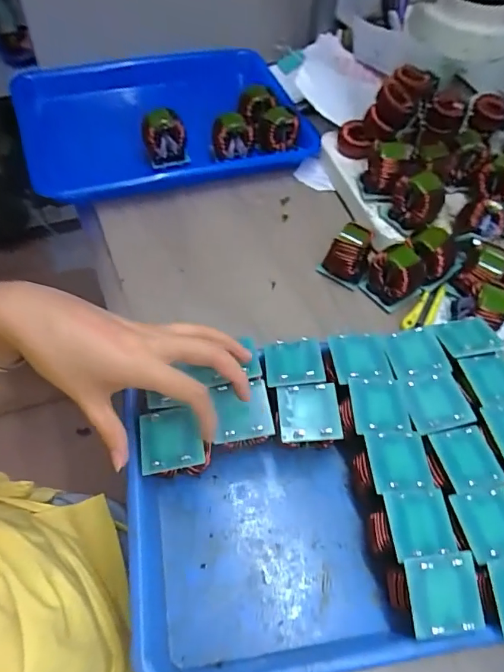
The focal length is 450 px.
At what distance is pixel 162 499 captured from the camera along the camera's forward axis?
326mm

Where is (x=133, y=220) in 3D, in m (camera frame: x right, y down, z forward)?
(-0.130, -0.120, 0.529)

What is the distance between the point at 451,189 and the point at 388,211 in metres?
0.093

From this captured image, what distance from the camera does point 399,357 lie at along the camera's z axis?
1.220ft

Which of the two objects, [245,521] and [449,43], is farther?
[449,43]

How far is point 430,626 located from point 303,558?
0.305 feet

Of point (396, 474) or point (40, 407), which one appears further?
point (40, 407)

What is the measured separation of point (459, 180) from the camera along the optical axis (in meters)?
0.538

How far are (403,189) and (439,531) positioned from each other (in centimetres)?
34.1

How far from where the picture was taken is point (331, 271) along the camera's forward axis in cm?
48.4

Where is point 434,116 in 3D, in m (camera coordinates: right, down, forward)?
(0.214, -0.247, 0.579)

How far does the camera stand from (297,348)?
37.1 centimetres

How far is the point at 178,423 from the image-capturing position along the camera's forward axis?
321mm

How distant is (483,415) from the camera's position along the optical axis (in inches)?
13.37

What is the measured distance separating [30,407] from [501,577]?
118.3 centimetres

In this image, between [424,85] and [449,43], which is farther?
[424,85]

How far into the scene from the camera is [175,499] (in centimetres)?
32.8

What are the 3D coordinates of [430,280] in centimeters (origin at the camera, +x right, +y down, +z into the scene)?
(18.1, -5.1, 47.5)

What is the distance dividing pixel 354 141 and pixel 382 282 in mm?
199

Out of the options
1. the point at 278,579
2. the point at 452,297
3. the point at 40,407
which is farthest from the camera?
the point at 40,407

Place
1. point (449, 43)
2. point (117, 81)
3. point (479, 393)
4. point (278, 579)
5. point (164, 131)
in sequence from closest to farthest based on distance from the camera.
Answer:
point (278, 579) < point (479, 393) < point (449, 43) < point (164, 131) < point (117, 81)

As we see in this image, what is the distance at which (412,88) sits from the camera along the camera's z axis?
1.884ft

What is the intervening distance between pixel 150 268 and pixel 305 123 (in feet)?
0.904
